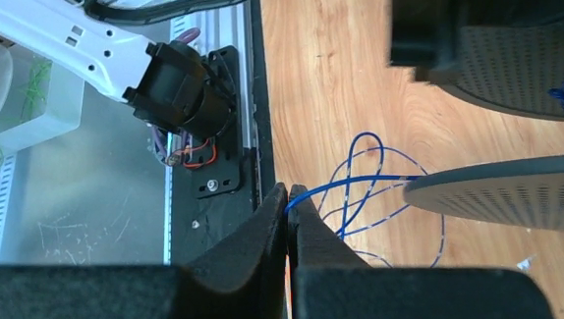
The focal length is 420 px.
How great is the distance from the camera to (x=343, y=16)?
500mm

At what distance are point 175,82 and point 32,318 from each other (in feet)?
1.338

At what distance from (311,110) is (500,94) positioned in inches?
12.10

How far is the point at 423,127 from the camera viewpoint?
415 millimetres

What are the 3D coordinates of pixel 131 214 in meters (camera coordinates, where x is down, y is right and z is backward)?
(0.072, -0.198, -0.575)

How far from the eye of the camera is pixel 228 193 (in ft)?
1.659

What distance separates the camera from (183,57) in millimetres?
424

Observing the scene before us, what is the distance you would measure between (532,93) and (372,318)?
0.606ft

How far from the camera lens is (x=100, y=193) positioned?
0.616m

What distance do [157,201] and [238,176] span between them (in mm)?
129

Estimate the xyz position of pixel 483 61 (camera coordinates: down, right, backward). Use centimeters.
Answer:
(-3.9, 7.9, -15.9)

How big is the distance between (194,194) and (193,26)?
0.261 metres

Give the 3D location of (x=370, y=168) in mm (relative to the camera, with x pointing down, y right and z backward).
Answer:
(9, 92, -431)

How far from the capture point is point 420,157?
0.409 metres

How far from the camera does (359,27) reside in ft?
1.589

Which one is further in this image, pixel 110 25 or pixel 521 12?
pixel 110 25

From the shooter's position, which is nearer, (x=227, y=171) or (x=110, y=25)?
(x=110, y=25)

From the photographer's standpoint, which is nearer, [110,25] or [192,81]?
[110,25]

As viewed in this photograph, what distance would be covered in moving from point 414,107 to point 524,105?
23.6 centimetres

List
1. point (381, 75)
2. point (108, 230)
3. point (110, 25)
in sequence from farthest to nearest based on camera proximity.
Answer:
1. point (108, 230)
2. point (381, 75)
3. point (110, 25)

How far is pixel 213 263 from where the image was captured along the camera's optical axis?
3.19 inches

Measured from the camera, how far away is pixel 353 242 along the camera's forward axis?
16.53 inches

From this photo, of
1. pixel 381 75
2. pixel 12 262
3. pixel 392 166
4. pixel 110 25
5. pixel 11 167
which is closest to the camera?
pixel 110 25
